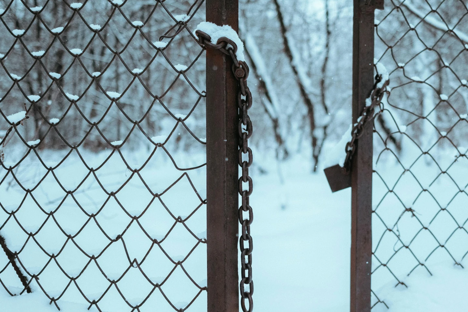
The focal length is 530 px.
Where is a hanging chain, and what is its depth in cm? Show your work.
Pixel: (244, 165)
Endpoints: (231, 39), (251, 311)
Apparent size = √((251 − 231)² + (311 − 39)²) = 273 px
True size ≈ 45.0 cm
Distance from the camera = focal length × true size ÷ apparent size = 530 × 45.0 ÷ 273 = 87.4 cm
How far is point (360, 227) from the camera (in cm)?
110.0
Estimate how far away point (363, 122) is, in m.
1.06
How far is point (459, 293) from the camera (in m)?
1.23
